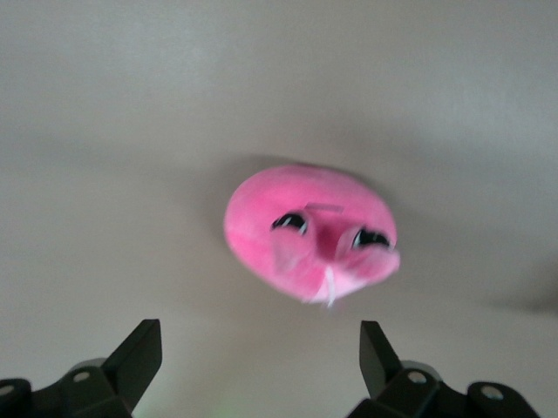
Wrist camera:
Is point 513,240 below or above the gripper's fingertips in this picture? above
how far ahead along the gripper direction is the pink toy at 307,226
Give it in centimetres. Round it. 12 centimetres
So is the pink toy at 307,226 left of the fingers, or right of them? right
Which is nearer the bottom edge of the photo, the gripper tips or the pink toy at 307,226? the gripper tips
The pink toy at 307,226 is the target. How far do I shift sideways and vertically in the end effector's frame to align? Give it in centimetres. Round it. right 3 centimetres; up 4 centimetres
